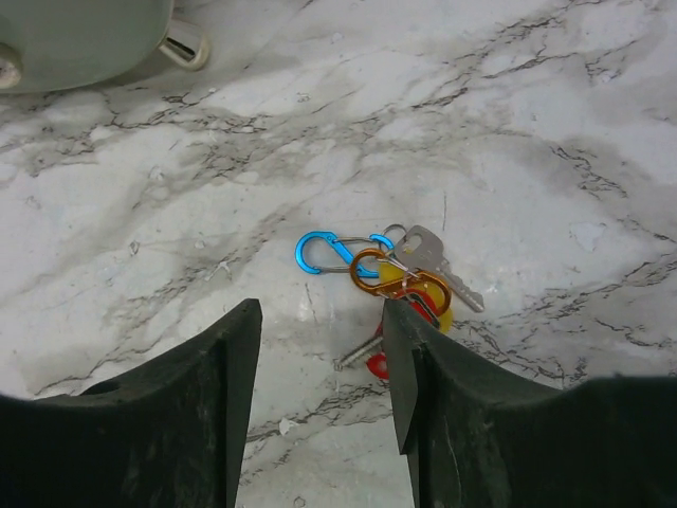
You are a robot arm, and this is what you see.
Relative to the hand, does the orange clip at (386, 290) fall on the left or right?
right

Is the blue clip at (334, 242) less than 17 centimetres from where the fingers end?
Yes

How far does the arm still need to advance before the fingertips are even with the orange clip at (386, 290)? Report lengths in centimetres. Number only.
4.0

